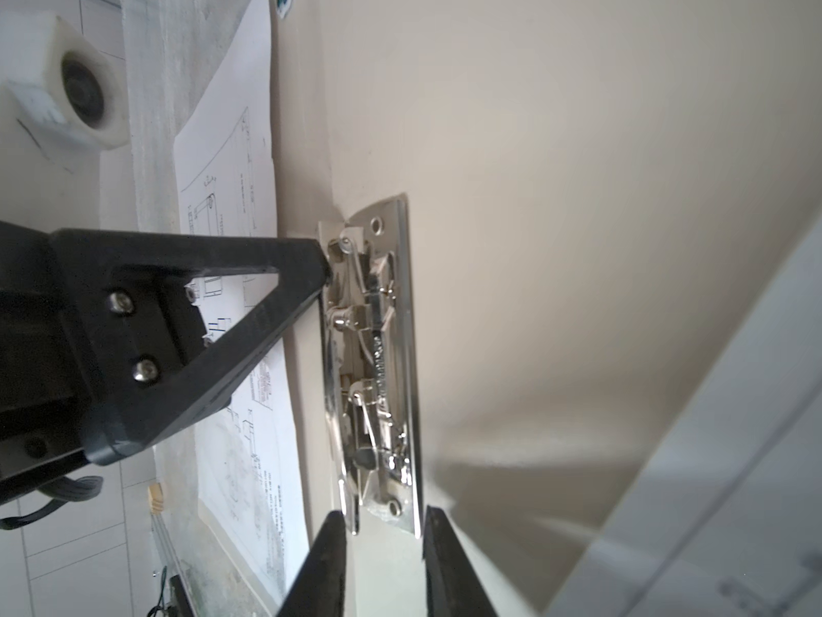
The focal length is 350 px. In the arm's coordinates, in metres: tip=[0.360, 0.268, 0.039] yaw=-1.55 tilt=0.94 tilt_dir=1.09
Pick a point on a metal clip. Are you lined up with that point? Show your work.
Metal clip: at (369, 354)
Going straight down, the gripper lands at: (435, 495)
Gap right in the image: about -0.027 m
Gap up in the image: about 0.039 m
Image right, in the arm's axes = (cos(yaw), sin(yaw)) = (cos(-1.55), sin(-1.55)) = (0.021, -1.000)
Image up, in the arm's axes = (-sin(yaw), cos(yaw)) = (1.000, 0.021)
Move = gap right * image right + gap up * image up = -0.027 * (0.021, -1.000) + 0.039 * (1.000, 0.021) = (0.038, 0.028) m
Target = tip + move = (0.360, 0.268) + (0.038, 0.028) = (0.398, 0.296) m
Length of the move = sqrt(0.038^2 + 0.028^2) = 0.047 m
Lined up (within 0.02 m)? 0.047 >= 0.02, so no
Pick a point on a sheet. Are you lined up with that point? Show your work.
Sheet: at (249, 481)
Going straight down, the gripper lands at: (435, 495)
Gap right in the image: about -0.158 m
Gap up in the image: about -0.054 m, ignoring height (the point only appears above the landing spot because of the viewpoint)
Image right, in the arm's axes = (cos(yaw), sin(yaw)) = (cos(-1.55), sin(-1.55)) = (0.021, -1.000)
Image up, in the arm's axes = (-sin(yaw), cos(yaw)) = (1.000, 0.021)
Move = gap right * image right + gap up * image up = -0.158 * (0.021, -1.000) + (-0.054) * (1.000, 0.021) = (-0.057, 0.157) m
Target = tip + move = (0.360, 0.268) + (-0.057, 0.157) = (0.303, 0.425) m
Length of the move = sqrt((-0.057)^2 + 0.157^2) = 0.167 m
Lined up (within 0.02 m)? 0.167 >= 0.02, so no
